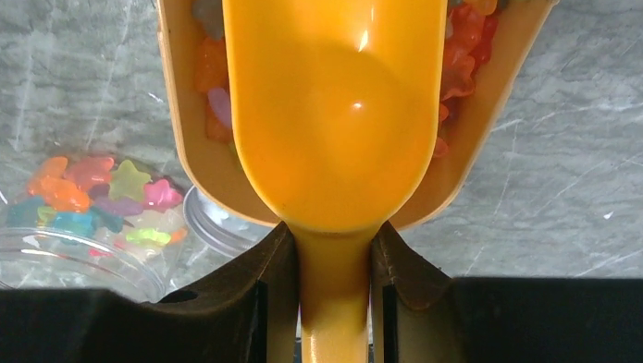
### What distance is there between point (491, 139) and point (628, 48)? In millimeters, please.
They're about 64 mm apart.

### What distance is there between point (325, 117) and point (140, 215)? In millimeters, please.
They're about 148 mm apart.

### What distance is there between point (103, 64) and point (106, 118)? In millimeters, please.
They're about 30 mm apart.

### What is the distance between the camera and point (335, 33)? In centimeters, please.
Its depth is about 10.9 cm.

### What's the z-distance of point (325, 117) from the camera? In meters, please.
0.116 m or so.

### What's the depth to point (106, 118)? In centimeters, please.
Its depth is about 19.1 cm.

